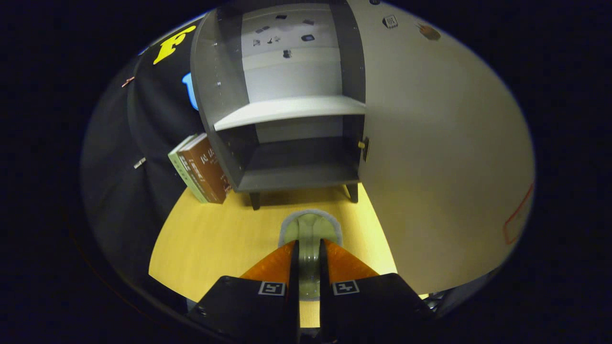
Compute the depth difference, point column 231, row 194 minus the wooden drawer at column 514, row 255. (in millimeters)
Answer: Can't see any wooden drawer
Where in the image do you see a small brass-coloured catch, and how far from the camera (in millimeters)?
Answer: column 362, row 145, 333 millimeters
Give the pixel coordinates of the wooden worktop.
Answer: column 215, row 239
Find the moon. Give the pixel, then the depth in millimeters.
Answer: No moon visible
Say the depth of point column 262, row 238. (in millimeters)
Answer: 412 millimeters
